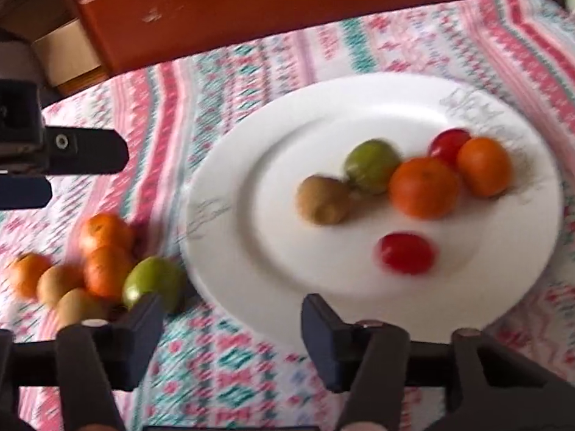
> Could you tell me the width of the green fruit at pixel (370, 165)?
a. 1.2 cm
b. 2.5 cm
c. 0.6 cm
b. 2.5 cm
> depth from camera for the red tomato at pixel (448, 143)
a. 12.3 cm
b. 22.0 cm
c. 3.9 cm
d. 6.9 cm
b. 22.0 cm
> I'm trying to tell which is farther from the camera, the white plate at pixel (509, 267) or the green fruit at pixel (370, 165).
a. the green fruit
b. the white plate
a. the green fruit
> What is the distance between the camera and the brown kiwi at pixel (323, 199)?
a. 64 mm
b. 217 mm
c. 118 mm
b. 217 mm
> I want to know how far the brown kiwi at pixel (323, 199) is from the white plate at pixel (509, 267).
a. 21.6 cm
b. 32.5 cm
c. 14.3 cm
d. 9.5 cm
d. 9.5 cm
